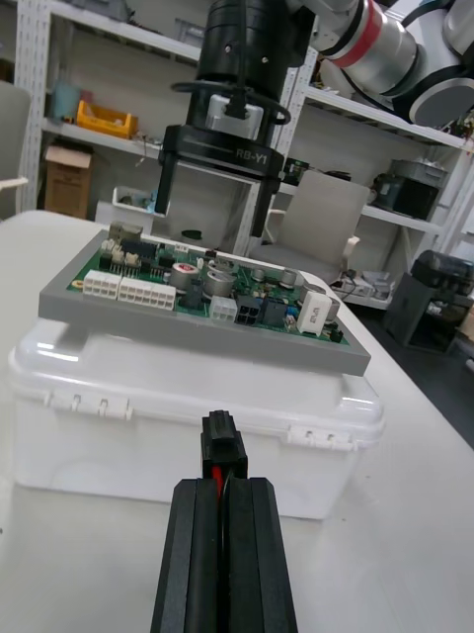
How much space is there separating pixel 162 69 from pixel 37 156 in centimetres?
97.0

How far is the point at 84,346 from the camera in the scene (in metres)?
0.228

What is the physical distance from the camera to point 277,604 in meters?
0.073

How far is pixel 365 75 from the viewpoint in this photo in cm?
41.7

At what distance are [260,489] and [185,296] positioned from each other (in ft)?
0.518

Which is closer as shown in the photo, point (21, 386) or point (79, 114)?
point (21, 386)

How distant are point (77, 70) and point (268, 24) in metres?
2.662

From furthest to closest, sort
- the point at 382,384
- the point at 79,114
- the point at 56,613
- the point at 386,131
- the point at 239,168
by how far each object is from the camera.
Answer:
1. the point at 386,131
2. the point at 79,114
3. the point at 382,384
4. the point at 239,168
5. the point at 56,613

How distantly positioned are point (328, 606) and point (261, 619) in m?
0.215

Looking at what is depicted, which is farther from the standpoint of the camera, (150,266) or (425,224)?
(425,224)

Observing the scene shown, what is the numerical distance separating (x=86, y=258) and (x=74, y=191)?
8.115 ft

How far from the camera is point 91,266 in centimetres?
26.1

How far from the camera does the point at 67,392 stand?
22.9 centimetres

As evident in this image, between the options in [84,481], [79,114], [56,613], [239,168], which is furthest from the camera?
[79,114]

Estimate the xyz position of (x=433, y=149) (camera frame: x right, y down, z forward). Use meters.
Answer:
(1.502, -1.247, 2.894)

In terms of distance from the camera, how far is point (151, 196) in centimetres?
261.9

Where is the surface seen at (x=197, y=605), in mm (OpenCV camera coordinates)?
(-7, 54, 72)

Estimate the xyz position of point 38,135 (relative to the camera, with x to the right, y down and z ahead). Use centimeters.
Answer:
(-115.6, -106.5, 226.7)

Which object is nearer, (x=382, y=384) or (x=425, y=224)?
(x=382, y=384)

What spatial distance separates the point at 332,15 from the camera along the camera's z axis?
0.353m

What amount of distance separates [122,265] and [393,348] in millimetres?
2661

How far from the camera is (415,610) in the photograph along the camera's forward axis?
24.9cm

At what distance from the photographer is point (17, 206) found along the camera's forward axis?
4.530ft
